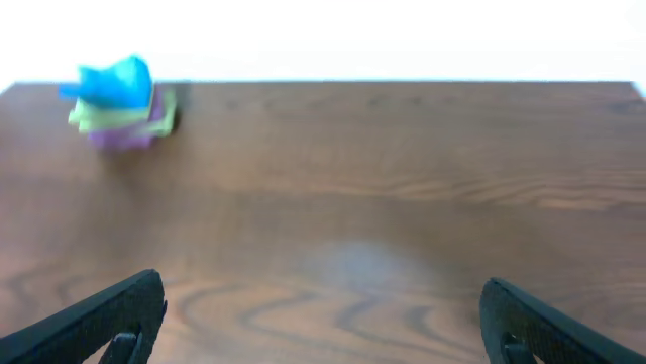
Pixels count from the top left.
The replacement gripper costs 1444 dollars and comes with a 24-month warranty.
depth from camera for the spot at (63, 304)
roughly 19.4 inches
I need the actual distance from the spot at (63, 304) to the spot at pixel (115, 82), not the on-screen one.
roughly 16.5 inches
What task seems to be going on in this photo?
A gripper seems to be getting ready to pick up or move the colourful items at the far left of the surface.
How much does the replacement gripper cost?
The replacement gripper costs 1444 dollars.
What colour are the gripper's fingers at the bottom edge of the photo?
Black
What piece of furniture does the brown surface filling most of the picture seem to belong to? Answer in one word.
Table
